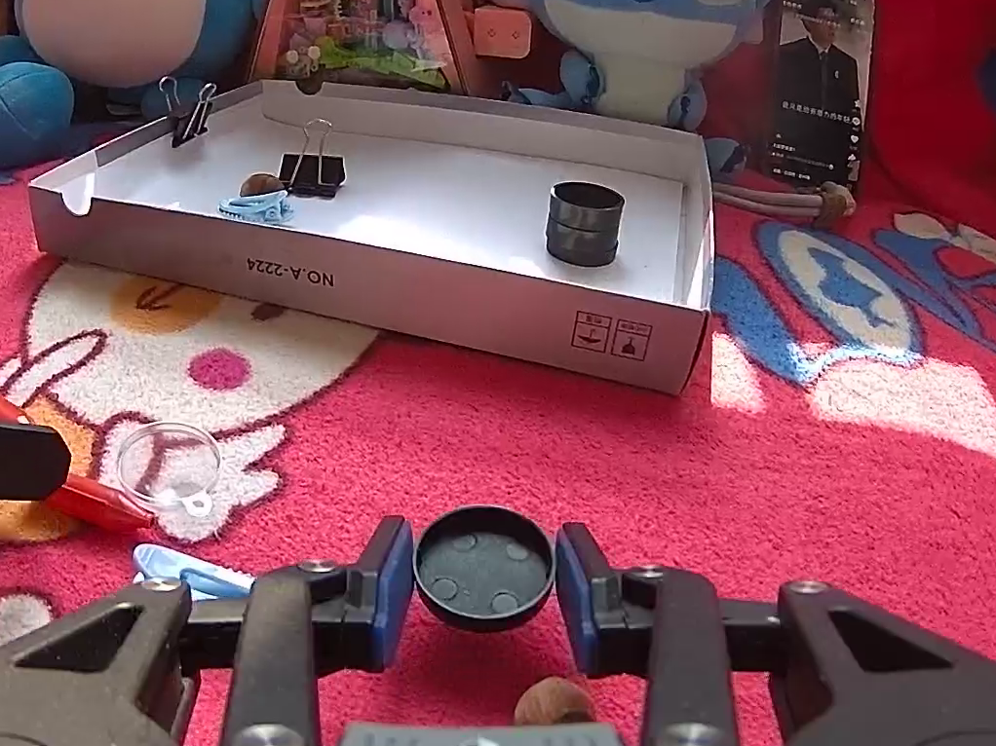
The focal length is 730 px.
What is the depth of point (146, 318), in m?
0.263
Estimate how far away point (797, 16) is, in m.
0.442
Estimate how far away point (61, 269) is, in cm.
29.3
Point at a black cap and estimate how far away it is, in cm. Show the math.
Pixel: (483, 567)
Edges: (484, 506), (484, 632)
Apparent span = 632 − 506 = 126 px
Actual span ≈ 2.8 cm
Depth = focal length × actual span / apparent span = 730 × 2.8 / 126 = 16.2 cm
